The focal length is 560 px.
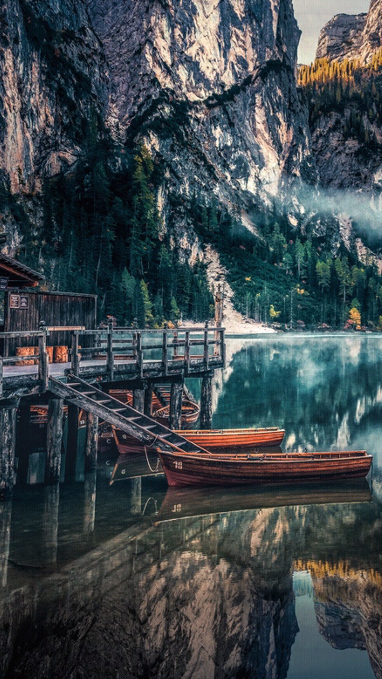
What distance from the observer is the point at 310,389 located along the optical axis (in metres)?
53.8

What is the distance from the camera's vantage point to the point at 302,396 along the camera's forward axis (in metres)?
50.0

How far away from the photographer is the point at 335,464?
919 inches

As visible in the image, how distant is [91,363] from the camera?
89.7 feet

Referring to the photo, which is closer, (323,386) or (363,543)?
(363,543)

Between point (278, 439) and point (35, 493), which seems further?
point (278, 439)

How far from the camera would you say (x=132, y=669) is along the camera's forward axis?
1173 cm

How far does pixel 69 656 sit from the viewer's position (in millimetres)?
11863

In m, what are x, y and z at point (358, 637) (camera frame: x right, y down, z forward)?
(3.69, 6.55, 13.77)

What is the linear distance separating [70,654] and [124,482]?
11467mm

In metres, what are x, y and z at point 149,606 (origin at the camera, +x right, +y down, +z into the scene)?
(-0.98, 6.05, 13.86)

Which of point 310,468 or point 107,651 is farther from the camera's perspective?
point 310,468

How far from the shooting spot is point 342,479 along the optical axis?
2391cm

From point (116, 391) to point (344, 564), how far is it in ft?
47.9

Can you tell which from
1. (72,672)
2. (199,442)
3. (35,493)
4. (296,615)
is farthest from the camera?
(199,442)

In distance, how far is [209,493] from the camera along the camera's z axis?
2196cm

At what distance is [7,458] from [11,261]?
10.5m

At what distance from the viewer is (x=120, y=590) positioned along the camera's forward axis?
47.3 feet

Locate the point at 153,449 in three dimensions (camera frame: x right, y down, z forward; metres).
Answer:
(-1.62, 4.58, 24.63)

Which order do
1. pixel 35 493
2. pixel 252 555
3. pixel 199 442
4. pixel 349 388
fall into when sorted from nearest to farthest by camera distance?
1. pixel 252 555
2. pixel 35 493
3. pixel 199 442
4. pixel 349 388

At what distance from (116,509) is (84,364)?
8292 millimetres

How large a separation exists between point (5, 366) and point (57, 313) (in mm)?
7045

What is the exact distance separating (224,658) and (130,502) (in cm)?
911
